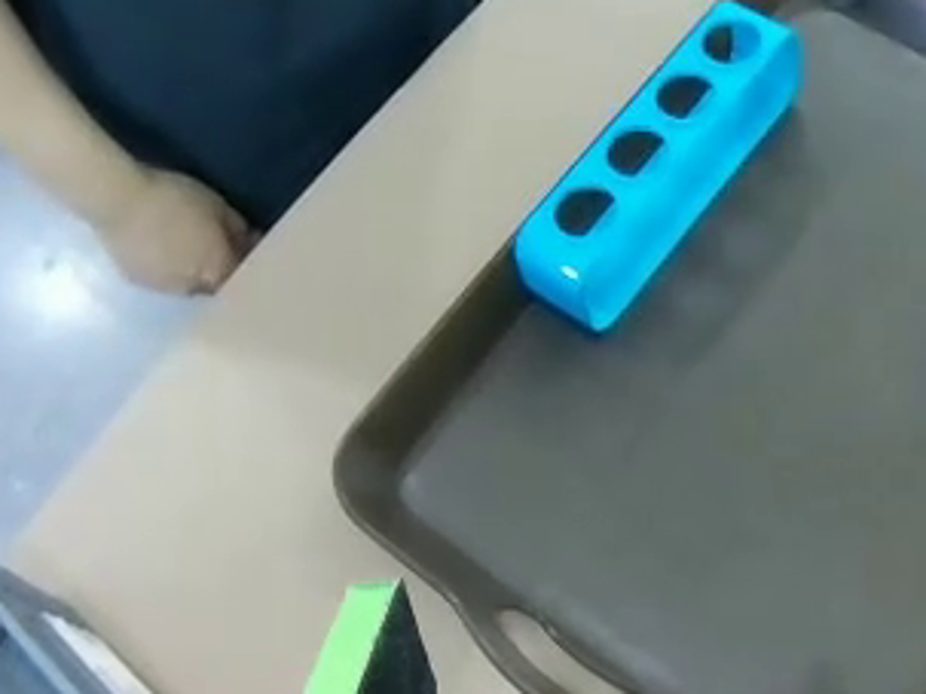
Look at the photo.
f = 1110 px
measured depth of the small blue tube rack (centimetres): 49.6
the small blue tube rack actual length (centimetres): 17.4
